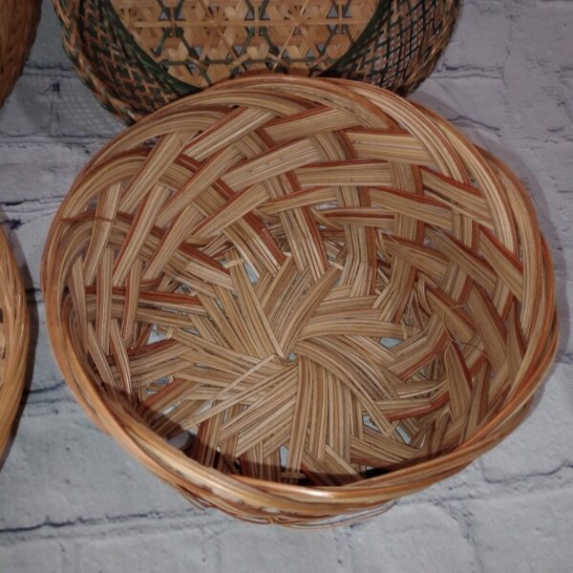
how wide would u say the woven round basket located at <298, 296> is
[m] 0.250 m or so.
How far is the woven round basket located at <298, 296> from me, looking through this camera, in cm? The woven round basket located at <298, 296> sits about 58.9 cm away.
